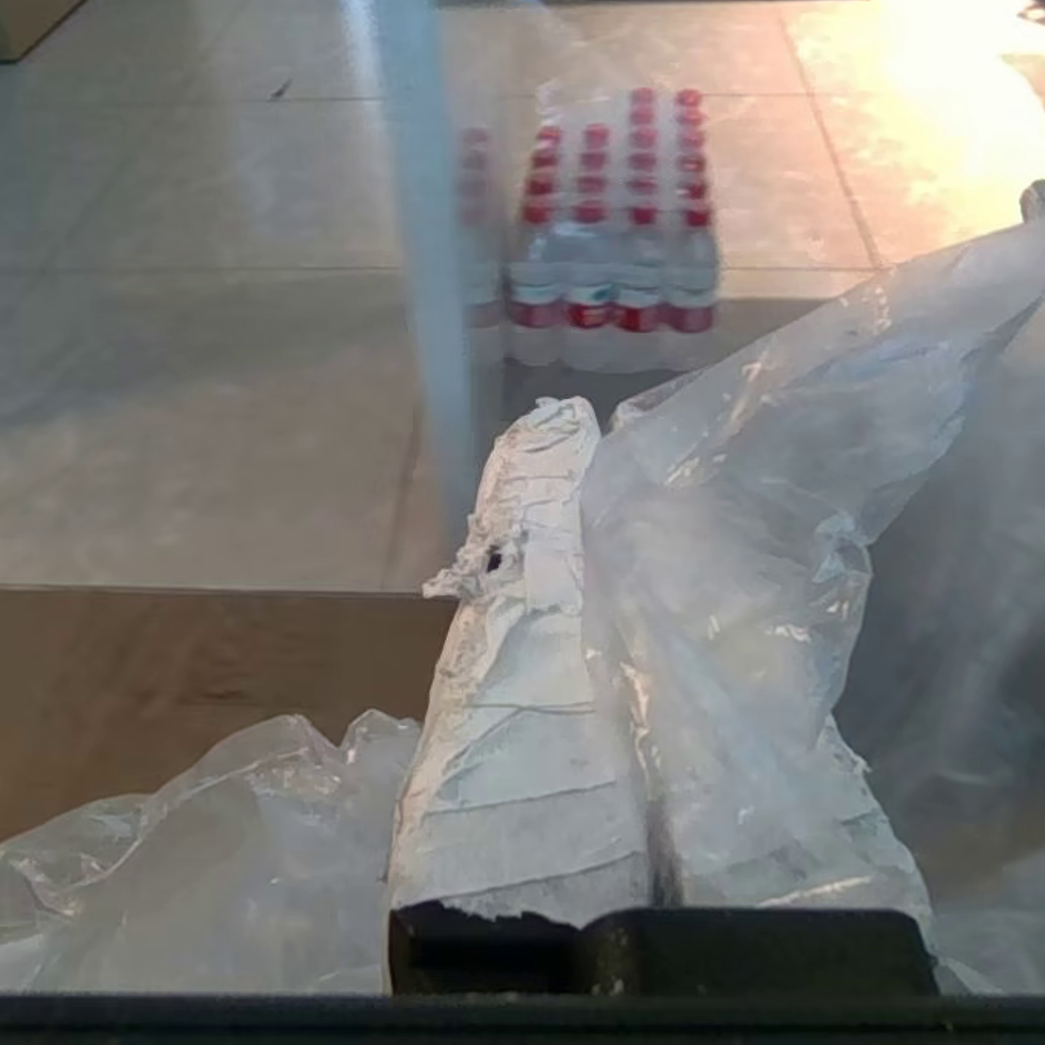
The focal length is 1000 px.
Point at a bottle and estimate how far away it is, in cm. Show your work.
Position in the image: (534, 272)
Opposite edges: (533, 366), (537, 200)
Size in pixels = sqrt((537 - 533)**2 + (366 - 200)**2) = 166 px
Physical size ~ 20.2 cm
Depth = focal length * physical size / size in pixels = 1000 * 20.2 / 166 = 121.7 cm
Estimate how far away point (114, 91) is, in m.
1.968
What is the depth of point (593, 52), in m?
2.016
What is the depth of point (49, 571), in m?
1.035
